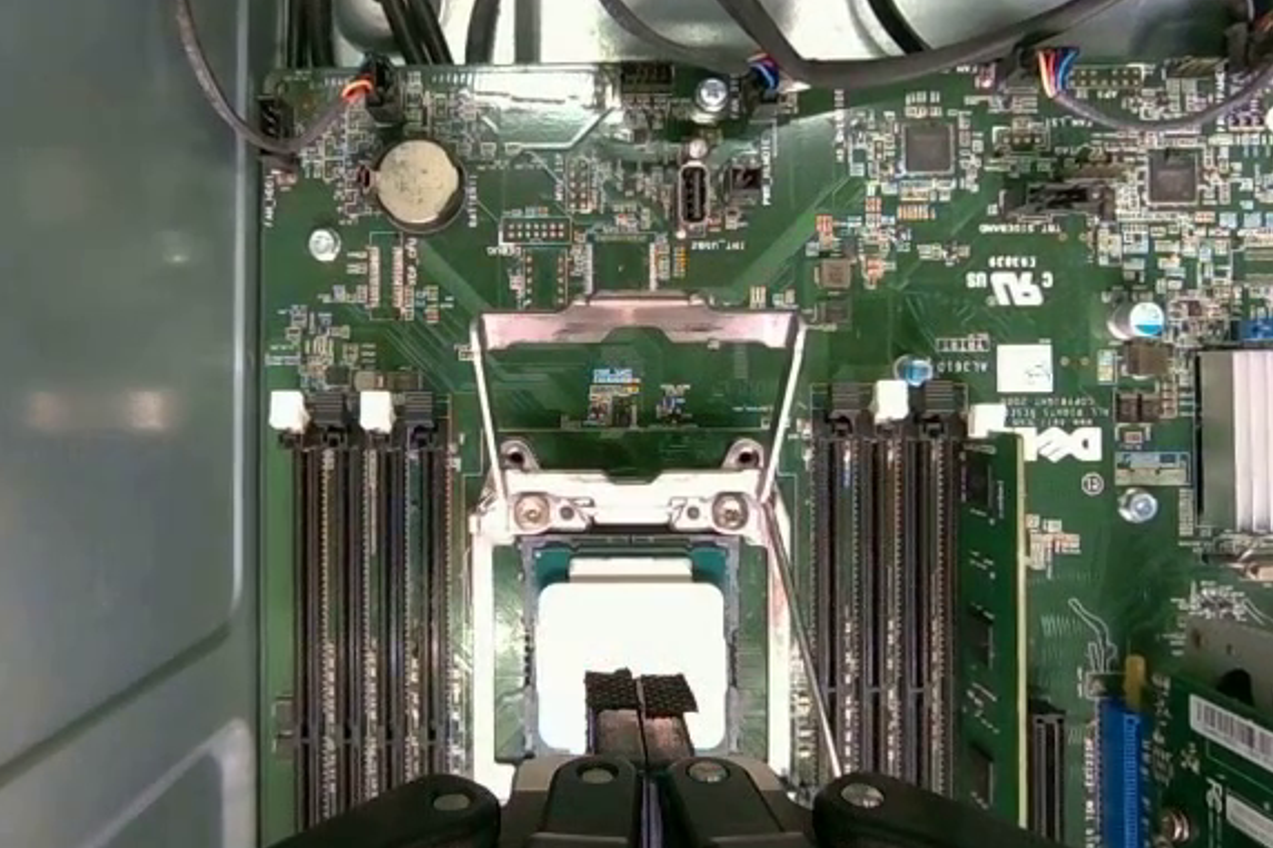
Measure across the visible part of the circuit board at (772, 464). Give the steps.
Real span ≈ 22.4 cm
Opposite edges: (264, 461), (1199, 468)
Span in the image = √((1199 - 264)² + (468 - 461)²) = 935 px
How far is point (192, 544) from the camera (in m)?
0.187
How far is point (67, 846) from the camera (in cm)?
14.3
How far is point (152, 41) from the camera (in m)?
0.172
